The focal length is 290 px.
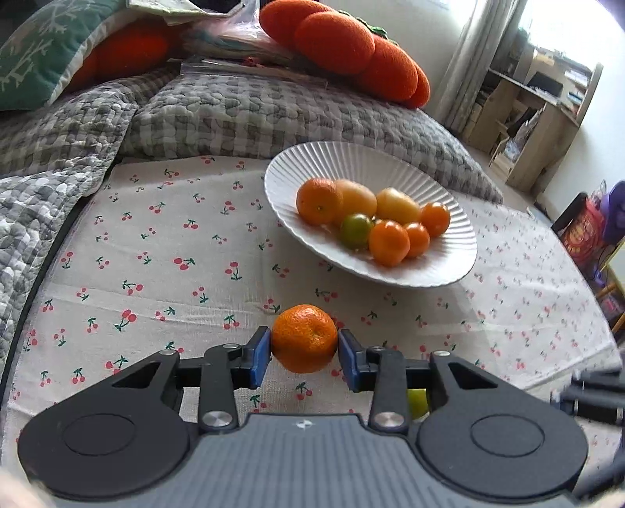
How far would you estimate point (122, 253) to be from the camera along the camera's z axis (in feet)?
0.692

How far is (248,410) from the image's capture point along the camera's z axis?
0.158m

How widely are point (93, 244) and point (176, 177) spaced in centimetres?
12.1

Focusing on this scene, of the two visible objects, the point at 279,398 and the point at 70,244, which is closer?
the point at 279,398

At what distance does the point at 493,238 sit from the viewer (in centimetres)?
35.7

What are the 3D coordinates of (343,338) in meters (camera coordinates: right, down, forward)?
(0.019, 0.033, 0.134)

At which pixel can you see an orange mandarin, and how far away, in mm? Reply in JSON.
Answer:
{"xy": [304, 338], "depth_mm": 139}

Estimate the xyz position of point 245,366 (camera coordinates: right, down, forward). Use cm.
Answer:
(-2.1, 3.6, 10.1)

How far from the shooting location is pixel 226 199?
0.913 ft

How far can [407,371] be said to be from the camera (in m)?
0.092

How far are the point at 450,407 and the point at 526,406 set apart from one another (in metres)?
0.022

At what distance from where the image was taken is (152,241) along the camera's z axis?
0.744 ft

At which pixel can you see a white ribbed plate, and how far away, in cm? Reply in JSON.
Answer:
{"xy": [449, 269], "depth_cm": 22.3}

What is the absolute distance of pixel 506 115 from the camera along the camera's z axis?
1.722 metres

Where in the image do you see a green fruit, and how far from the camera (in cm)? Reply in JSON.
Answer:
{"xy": [418, 403], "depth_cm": 15.9}

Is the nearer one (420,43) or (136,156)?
(136,156)

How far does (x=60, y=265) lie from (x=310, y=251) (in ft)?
0.741

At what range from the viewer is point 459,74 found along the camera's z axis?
1616mm

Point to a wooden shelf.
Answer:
[549,140]

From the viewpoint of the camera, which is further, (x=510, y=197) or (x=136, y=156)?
(x=510, y=197)

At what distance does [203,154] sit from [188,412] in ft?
0.939
